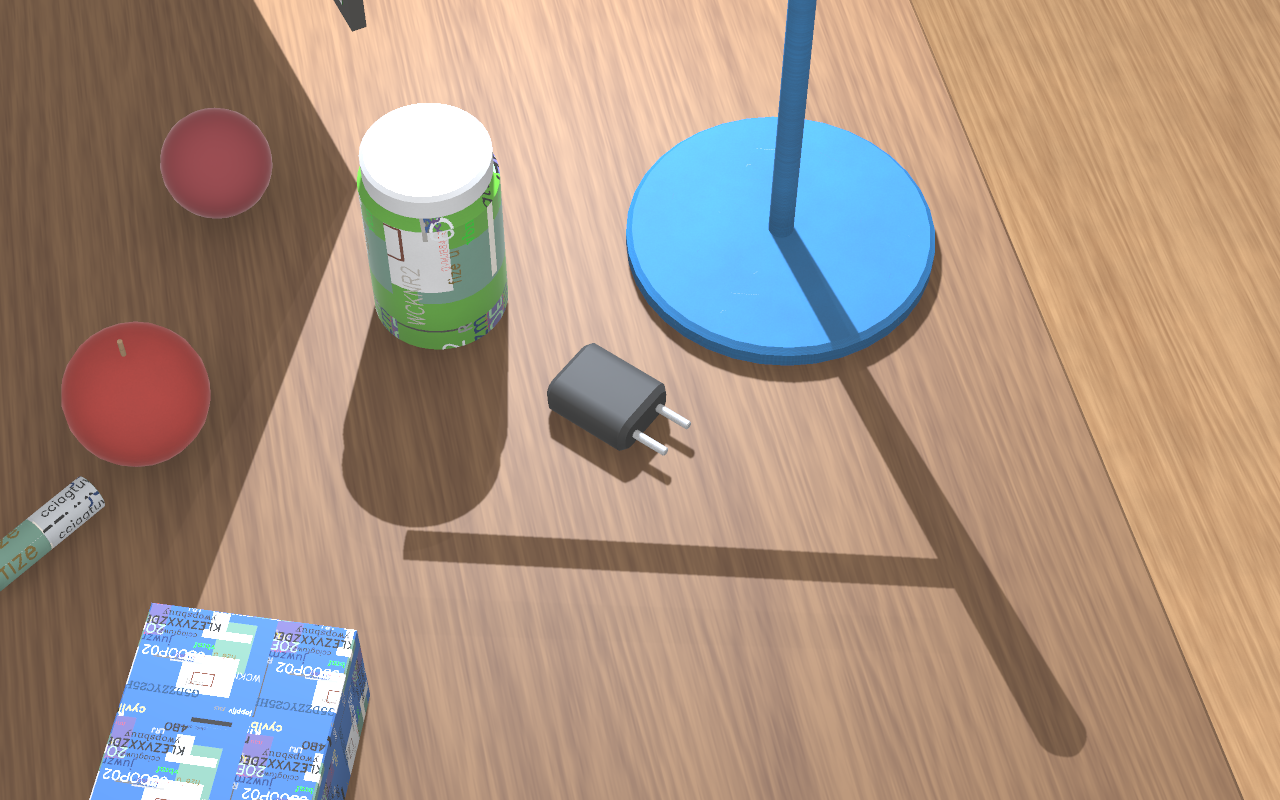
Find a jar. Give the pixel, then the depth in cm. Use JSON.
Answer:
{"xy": [433, 225], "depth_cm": 100.2}

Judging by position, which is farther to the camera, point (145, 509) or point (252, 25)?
point (252, 25)

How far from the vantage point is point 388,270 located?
103.6 centimetres

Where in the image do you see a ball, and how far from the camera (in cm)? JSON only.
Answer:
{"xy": [216, 163], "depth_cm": 108.9}

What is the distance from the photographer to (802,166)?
1.137 metres

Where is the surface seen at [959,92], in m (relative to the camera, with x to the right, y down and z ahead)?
(0.331, -0.318, 2.243)

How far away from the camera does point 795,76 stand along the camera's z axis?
1.013 m

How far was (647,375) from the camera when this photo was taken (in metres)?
1.051

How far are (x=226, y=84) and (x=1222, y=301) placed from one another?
3.934 feet

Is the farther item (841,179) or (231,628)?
(841,179)

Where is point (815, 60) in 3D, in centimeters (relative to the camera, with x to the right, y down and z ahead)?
(9.7, -18.8, 120.1)

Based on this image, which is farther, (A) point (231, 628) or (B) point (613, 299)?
(B) point (613, 299)

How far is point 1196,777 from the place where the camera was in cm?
95.3

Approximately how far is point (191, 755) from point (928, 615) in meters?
0.338

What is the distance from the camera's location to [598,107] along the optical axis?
1179 millimetres

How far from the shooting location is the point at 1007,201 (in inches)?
84.99

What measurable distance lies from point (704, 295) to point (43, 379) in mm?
330

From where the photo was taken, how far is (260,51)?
1.202 m

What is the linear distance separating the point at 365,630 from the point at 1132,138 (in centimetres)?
141.8
